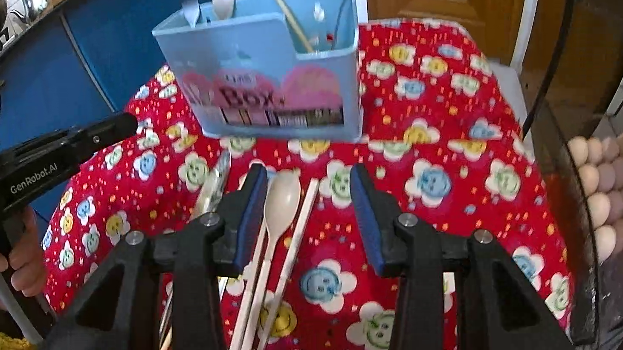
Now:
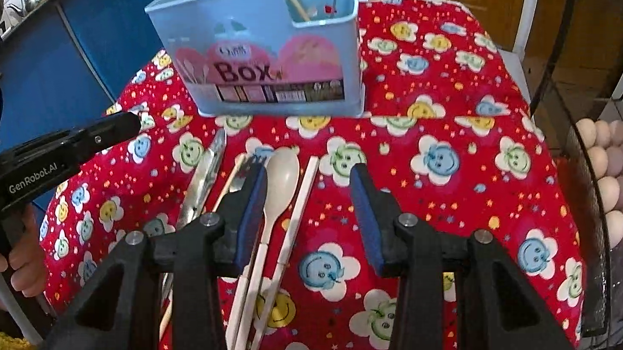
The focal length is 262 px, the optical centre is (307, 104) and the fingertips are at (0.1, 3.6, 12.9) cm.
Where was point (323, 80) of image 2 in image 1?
[323, 107]
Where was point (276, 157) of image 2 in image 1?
[278, 179]
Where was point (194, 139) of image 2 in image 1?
[199, 159]
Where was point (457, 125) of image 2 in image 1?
[450, 150]
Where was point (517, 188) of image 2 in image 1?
[506, 209]
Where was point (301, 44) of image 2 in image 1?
[303, 74]
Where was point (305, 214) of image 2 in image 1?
[306, 233]
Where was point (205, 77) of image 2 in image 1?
[210, 100]
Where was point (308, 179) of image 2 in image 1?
[309, 200]
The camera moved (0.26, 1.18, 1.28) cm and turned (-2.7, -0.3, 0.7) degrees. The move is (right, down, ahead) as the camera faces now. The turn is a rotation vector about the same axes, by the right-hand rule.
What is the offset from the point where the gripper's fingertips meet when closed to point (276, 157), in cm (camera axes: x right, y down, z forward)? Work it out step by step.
In image 1: (278, 179)
Lens distortion: small
Corrected for the turn = (278, 179) rotated by (2.7, 0.3, -0.7) degrees = (281, 166)
Parallax in y = 166 - 157 = 9 px, too small to triangulate
Depth ~ 20.8 cm
Right of the camera = (x - centre x) * depth / focal length = (276 - 307) * 20.8 / 262 = -2.5 cm
Down from the camera = (y - centre y) * depth / focal length = (157 - 104) * 20.8 / 262 = 4.2 cm
Offset = (right, down, depth) - fingertips = (-2.5, 4.2, 20.8) - (0.1, 3.6, 12.9) = (-2.6, 0.6, 7.9) cm
Between the fingers? no
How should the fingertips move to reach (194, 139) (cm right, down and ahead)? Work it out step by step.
In image 1: (199, 159)
Lens distortion: small
Corrected for the turn = (199, 159) rotated by (2.7, 0.3, -0.7) degrees = (202, 147)
Parallax in x = 202 - 194 = 8 px, too small to triangulate
Depth ~ 24.2 cm
Right of the camera ~ -11.2 cm
Down from the camera ~ 3.4 cm
Offset = (right, down, depth) - fingertips = (-11.2, 3.4, 24.2) - (0.1, 3.6, 12.9) = (-11.3, -0.2, 11.3) cm
Between the fingers? no
